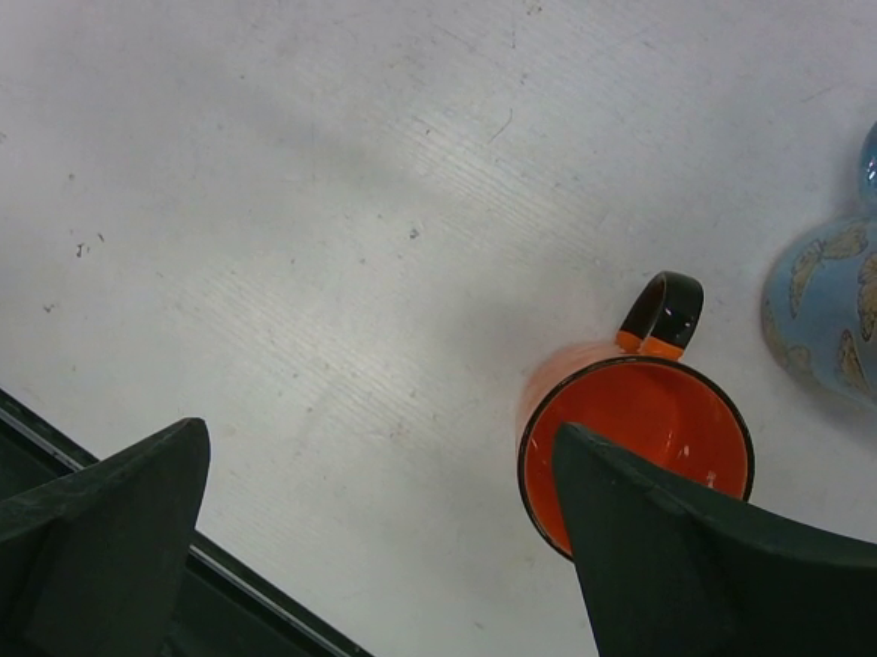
(1) quick one: does the orange mug have to move left or right to line up with the gripper?
Solution: Left
(2) What horizontal direction, left or right, takes the pale blue patterned vessel to the orange mug in this picture?
Solution: Left
(3) in this photo, which way does the handle have to slide to end up at the pale blue patterned vessel: right or left?
Solution: Right
(4) The pale blue patterned vessel is the goal: which vertical direction on screen gets the orange mug there?
Solution: Up
(5) Would a 21 cm advance of the gripper push its fingertips past the spot where they're even with the pale blue patterned vessel?
Solution: Yes
